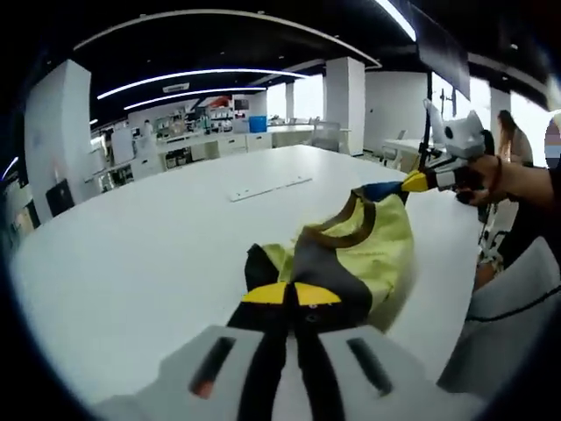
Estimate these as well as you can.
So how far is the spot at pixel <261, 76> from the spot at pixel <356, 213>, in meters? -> 7.209 m
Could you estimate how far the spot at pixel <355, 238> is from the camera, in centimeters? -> 22.9 cm
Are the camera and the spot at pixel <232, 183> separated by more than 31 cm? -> yep
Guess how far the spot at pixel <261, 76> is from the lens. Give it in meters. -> 5.555 m
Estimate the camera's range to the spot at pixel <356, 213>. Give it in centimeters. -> 26.1 cm
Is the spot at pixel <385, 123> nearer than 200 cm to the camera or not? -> nope
